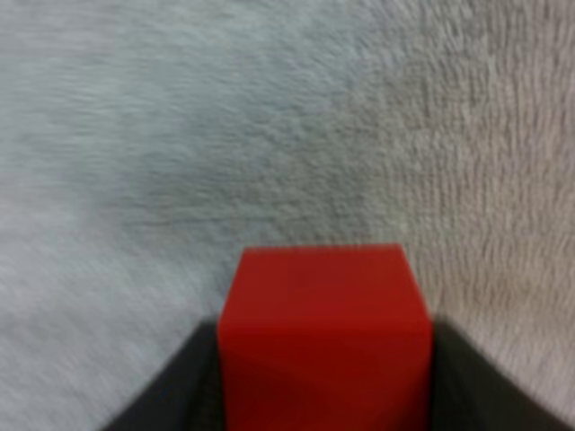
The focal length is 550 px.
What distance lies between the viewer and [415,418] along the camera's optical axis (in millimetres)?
110

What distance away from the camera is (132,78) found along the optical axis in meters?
0.144

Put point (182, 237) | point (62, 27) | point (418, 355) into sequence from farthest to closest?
point (182, 237)
point (62, 27)
point (418, 355)

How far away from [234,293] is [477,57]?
85mm

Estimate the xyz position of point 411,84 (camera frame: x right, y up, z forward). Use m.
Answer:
(0.030, 0.036, 0.143)

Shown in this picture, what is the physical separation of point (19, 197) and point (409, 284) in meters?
0.112

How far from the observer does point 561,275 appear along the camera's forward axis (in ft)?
0.534

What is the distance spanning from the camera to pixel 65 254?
164mm

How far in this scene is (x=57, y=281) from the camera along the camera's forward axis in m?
0.167

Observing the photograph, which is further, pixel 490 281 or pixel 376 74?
pixel 490 281

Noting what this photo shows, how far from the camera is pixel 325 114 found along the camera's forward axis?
0.480ft

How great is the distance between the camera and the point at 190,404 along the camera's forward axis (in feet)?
0.283

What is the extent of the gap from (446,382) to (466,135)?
0.241ft

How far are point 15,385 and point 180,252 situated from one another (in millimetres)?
75

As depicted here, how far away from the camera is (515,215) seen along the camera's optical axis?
15.6 cm

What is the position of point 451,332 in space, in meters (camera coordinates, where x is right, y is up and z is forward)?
(0.031, -0.021, 0.107)

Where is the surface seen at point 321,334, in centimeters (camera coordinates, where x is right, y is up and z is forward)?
(0.5, -2.1, 10.5)

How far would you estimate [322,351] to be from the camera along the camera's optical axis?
4.18 inches

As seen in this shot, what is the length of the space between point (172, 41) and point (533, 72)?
0.092 meters

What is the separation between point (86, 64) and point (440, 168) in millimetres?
98

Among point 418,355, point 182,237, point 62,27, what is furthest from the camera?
point 182,237
